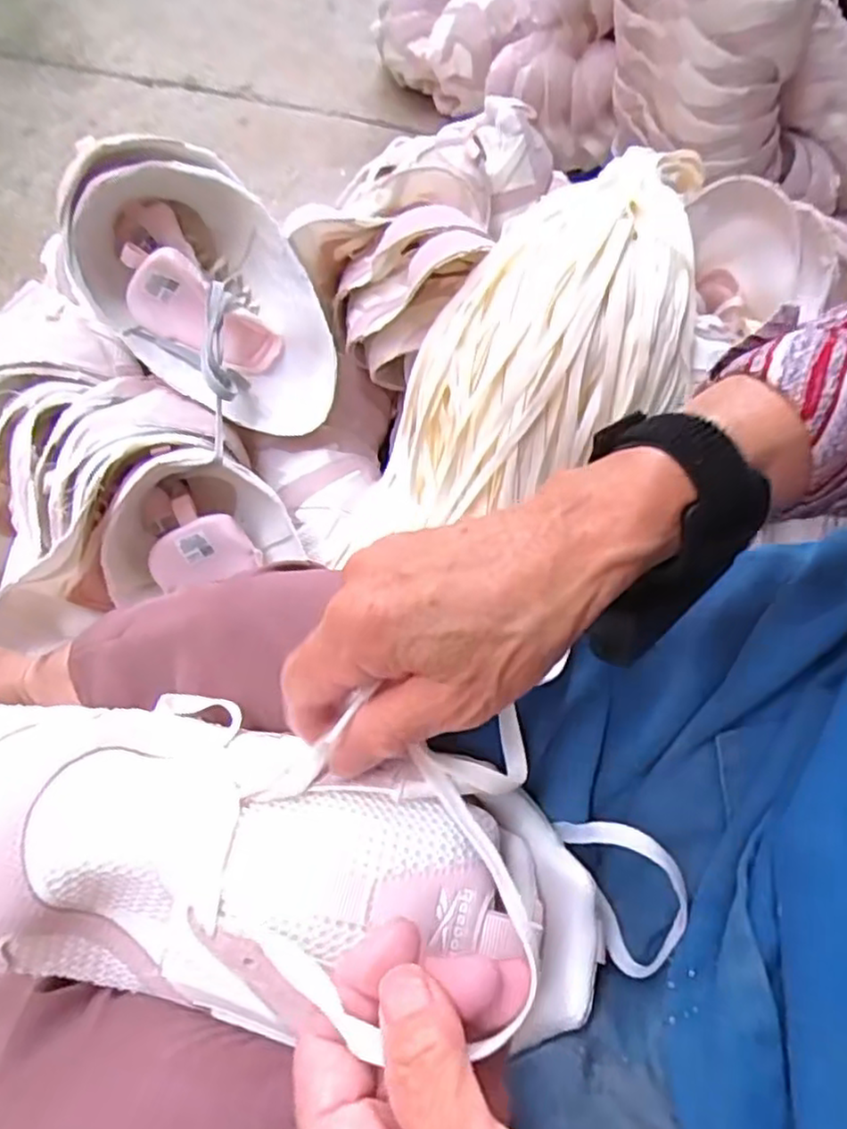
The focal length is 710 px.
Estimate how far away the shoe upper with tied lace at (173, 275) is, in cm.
58.1
